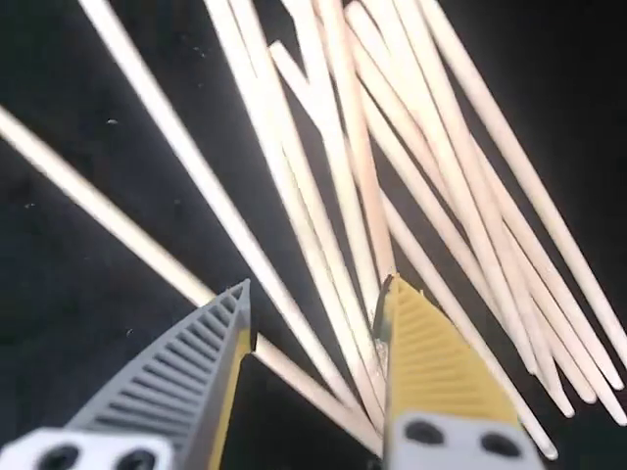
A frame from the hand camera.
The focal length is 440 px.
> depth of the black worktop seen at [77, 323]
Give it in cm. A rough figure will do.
16 cm
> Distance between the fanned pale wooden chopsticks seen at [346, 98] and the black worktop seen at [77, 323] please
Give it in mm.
121 mm
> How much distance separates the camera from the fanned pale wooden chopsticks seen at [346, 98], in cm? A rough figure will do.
14 cm
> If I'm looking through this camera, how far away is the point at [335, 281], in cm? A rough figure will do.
16 cm
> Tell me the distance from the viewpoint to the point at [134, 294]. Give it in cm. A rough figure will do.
15 cm
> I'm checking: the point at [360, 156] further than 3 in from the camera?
yes
